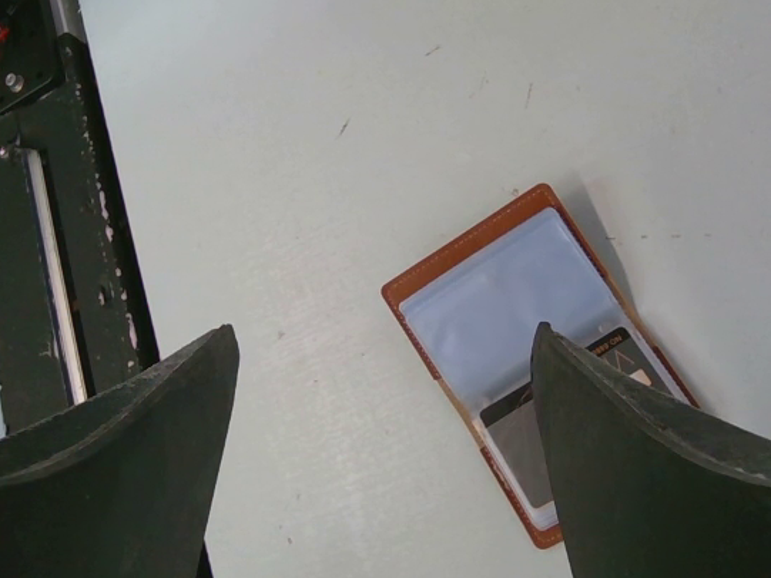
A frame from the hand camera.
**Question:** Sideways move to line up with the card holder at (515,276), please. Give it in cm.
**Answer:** right: 7 cm

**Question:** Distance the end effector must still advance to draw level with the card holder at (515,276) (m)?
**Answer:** 0.11 m

